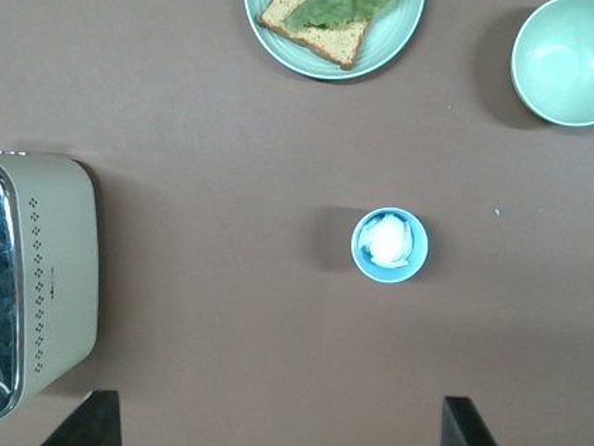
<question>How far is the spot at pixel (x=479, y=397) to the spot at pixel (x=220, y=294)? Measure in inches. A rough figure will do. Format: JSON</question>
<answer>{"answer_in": 13}</answer>
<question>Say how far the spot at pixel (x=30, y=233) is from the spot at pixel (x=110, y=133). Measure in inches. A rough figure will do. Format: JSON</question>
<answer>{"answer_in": 7}</answer>
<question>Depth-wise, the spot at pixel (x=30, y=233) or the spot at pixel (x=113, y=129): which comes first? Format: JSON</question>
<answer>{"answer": "spot at pixel (x=30, y=233)"}</answer>
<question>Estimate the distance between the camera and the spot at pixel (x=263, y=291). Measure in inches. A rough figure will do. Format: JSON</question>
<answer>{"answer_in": 26}</answer>
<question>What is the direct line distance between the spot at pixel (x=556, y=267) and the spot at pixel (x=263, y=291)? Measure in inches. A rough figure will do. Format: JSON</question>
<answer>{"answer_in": 14}</answer>
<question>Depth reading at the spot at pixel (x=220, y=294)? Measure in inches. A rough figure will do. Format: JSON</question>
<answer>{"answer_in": 26}</answer>
